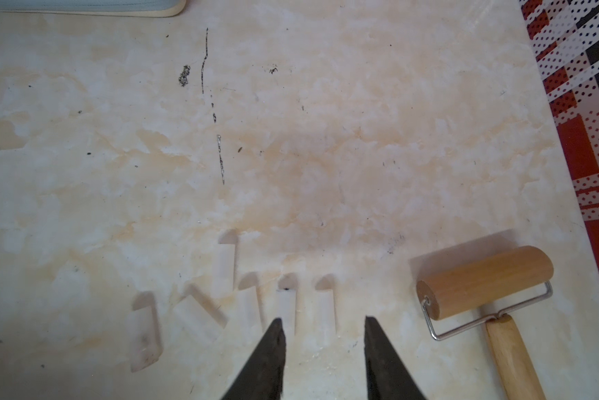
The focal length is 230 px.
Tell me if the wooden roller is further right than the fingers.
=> yep
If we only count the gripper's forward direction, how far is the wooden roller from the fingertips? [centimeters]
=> 6.7 centimeters
